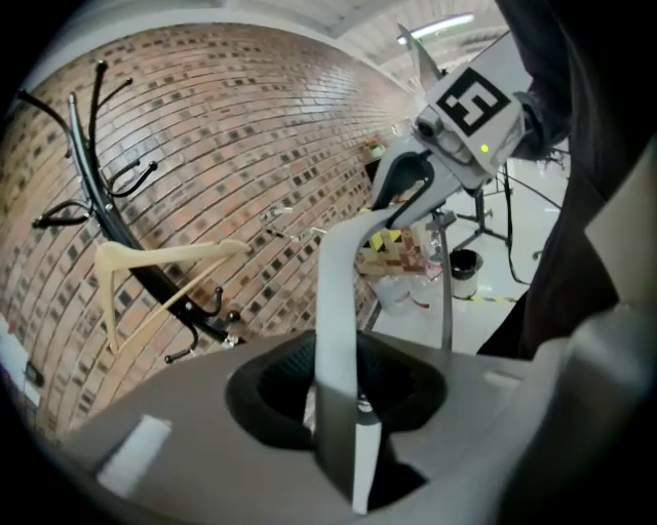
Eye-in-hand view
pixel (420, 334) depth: 943mm
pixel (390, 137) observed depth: 1513mm
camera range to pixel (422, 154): 143mm
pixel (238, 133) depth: 474mm
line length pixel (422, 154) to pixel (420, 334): 1176mm
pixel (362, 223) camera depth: 138mm
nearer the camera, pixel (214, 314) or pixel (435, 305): pixel (214, 314)
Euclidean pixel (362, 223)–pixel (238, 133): 700mm
